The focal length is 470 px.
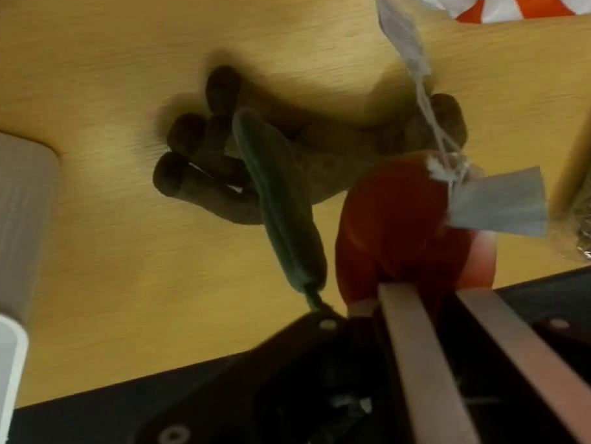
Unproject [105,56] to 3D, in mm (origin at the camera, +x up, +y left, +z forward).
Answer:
(108, 123, 318)

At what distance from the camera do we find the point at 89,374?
1.932 ft

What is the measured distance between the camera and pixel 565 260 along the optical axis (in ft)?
1.90

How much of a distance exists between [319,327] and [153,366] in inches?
21.32

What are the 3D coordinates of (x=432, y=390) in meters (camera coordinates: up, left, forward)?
(-0.031, -0.025, 0.086)

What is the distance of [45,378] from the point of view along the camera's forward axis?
58.1cm

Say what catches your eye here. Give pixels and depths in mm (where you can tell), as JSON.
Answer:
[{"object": "red plush toy", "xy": [402, 217], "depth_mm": 136}, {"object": "pale tag", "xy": [497, 201]}]

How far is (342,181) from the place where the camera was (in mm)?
364

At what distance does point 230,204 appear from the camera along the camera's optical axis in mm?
376

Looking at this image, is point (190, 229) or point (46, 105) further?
point (190, 229)

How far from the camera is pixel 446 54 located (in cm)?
35.0

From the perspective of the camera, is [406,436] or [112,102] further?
[112,102]

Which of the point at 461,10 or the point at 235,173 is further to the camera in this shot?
the point at 235,173

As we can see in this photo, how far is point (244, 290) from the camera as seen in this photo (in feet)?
1.71

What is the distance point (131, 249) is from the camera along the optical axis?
44.8 cm

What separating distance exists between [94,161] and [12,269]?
12.5cm

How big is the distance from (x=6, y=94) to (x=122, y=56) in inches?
3.26

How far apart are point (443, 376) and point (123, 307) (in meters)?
0.47
